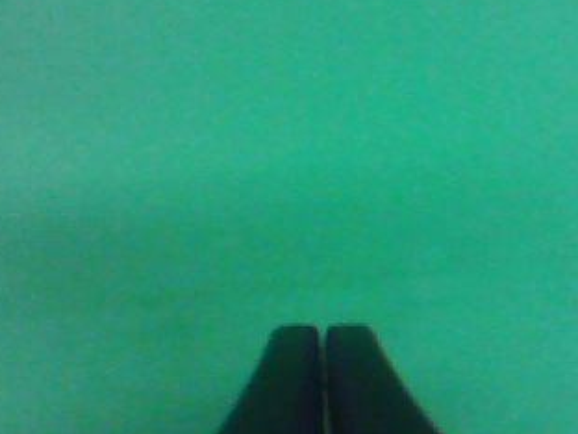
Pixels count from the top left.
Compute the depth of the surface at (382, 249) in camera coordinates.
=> 24 centimeters
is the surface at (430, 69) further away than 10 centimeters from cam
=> Yes
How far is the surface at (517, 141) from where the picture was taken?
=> 25 centimeters
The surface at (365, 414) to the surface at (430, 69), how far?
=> 15 centimeters
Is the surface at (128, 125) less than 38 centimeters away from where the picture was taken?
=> Yes
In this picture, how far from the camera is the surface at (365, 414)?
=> 9 centimeters
